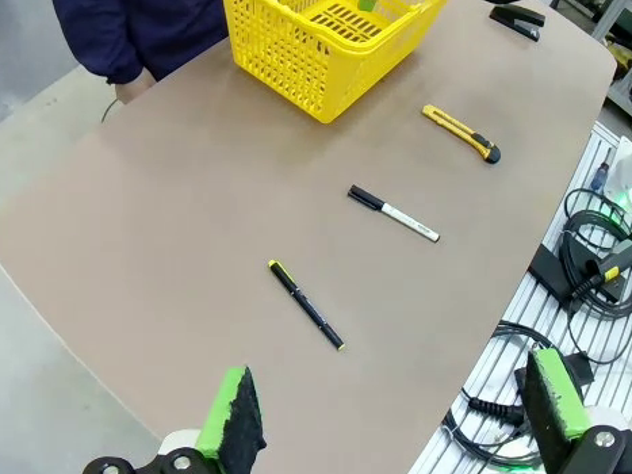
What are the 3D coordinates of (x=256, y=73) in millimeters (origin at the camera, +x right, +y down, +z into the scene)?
(-92, -243, 704)

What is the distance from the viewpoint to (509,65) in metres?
0.86

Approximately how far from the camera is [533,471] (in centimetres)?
60.7

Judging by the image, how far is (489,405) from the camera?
0.68 m

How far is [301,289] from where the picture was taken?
58.5 cm

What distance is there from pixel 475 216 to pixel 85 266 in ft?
1.73

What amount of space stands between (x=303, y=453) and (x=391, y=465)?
9.9 centimetres

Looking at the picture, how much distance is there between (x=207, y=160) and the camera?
0.65 m

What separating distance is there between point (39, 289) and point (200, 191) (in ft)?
0.79

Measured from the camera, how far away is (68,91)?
174.0 centimetres

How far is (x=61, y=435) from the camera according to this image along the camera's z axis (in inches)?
46.22

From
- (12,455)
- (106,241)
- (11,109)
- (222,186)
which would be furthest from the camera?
(11,109)

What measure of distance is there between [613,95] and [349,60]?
2.21 metres

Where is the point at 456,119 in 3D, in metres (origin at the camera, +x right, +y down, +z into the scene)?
(0.228, -0.191, 0.759)

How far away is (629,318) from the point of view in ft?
2.65

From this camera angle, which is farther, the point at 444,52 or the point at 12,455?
the point at 12,455

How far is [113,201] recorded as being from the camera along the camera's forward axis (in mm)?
597

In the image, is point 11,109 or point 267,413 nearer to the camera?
point 267,413

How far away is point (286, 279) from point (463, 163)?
33.7 cm

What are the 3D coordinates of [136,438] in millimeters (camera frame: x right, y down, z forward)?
(-504, 554, 1217)

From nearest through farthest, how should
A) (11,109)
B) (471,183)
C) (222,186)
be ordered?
(222,186), (471,183), (11,109)

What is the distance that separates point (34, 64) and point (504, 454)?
2.19 metres

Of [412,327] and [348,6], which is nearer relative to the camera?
[412,327]
